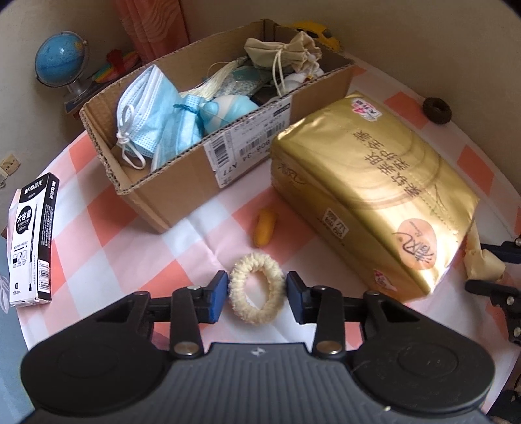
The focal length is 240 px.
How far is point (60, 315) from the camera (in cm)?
16.1
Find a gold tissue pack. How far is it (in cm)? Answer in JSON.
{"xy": [375, 190], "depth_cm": 12.5}
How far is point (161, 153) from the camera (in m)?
0.179
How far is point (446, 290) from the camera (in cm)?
15.1
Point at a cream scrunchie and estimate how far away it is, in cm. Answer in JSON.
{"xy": [254, 262], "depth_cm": 14.7}
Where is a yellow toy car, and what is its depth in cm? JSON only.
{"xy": [317, 31], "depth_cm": 26.3}
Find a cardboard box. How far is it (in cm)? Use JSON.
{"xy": [163, 196], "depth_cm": 14.9}
